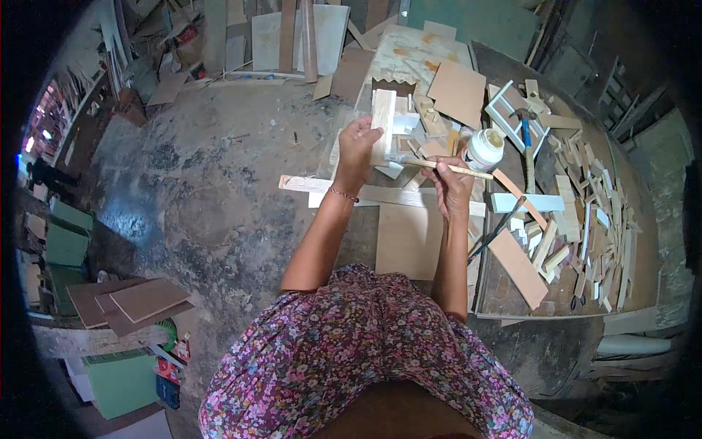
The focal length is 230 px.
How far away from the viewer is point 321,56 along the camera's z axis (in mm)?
1683

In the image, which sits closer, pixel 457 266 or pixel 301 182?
pixel 457 266

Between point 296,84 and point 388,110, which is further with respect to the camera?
point 296,84

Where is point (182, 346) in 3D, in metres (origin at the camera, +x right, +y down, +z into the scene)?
(-1.539, 1.123, 1.255)

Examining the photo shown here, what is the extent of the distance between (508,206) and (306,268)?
0.516 metres

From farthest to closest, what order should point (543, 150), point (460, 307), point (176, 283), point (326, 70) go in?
point (326, 70) → point (176, 283) → point (543, 150) → point (460, 307)

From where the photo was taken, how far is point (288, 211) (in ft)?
4.817

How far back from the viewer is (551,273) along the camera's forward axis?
45.1 cm

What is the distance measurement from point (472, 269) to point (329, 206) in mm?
449

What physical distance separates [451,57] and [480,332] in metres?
1.682

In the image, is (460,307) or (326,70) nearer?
(460,307)

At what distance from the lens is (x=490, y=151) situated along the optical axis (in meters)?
0.470

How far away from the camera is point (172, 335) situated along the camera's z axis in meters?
1.204

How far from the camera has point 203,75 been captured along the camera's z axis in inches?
79.89

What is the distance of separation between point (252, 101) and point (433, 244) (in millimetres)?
2136

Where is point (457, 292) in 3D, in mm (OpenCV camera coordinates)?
(172, 132, 353)

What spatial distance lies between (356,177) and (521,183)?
59.0 centimetres

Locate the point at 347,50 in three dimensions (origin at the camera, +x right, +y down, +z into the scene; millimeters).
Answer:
(-110, -1663, 1768)

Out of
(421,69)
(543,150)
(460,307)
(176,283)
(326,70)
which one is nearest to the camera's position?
(460,307)

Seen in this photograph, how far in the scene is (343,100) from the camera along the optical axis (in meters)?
1.763

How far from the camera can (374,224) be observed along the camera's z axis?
550 mm

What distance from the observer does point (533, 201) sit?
50.6cm

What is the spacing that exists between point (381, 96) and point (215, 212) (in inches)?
64.58
